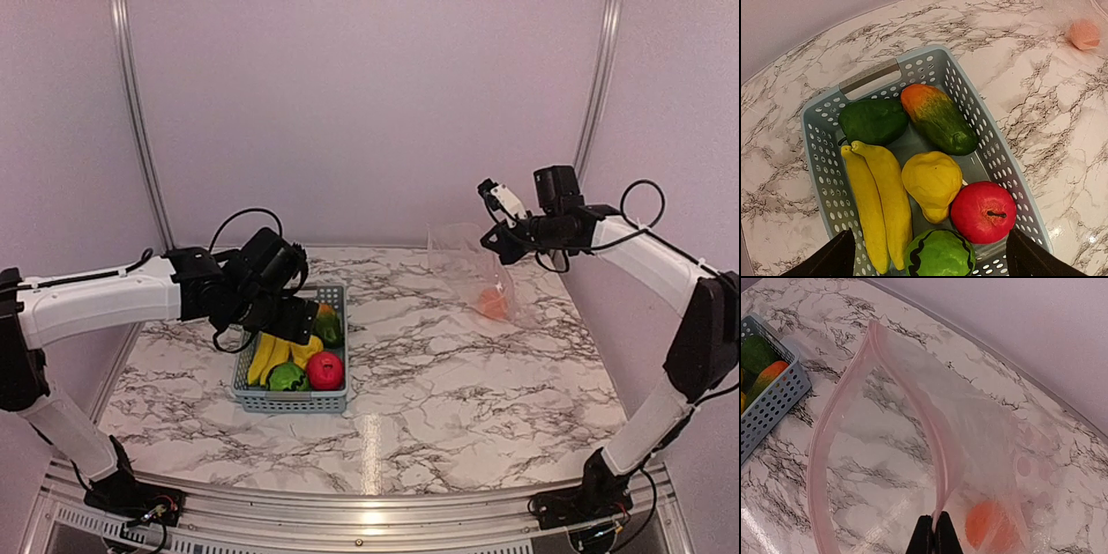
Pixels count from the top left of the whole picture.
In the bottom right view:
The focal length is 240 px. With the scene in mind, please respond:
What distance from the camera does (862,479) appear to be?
12.99 inches

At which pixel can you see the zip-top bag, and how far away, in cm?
(869, 468), 33.8 cm

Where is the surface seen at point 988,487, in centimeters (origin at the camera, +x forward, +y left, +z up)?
(33.4, -9.4, -10.6)

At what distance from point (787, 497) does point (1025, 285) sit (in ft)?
1.608

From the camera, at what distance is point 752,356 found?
338 mm

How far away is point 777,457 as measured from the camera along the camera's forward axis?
0.329 meters

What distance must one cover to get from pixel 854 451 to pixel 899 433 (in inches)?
2.91

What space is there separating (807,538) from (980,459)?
281 mm

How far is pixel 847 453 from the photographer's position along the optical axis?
1.132 feet

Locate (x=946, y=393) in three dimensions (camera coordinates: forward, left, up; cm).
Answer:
(39.8, -3.7, 3.7)

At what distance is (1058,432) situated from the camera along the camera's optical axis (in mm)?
379

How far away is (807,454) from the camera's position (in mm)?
337

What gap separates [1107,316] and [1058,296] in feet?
0.261

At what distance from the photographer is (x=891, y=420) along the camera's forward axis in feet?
1.217

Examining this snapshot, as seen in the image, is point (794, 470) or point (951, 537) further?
point (794, 470)

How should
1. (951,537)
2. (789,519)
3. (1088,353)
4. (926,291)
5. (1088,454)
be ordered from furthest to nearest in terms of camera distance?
(926,291)
(1088,454)
(1088,353)
(789,519)
(951,537)

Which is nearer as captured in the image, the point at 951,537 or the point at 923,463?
the point at 951,537

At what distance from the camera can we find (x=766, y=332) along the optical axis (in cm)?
34.5

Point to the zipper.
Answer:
(938, 447)
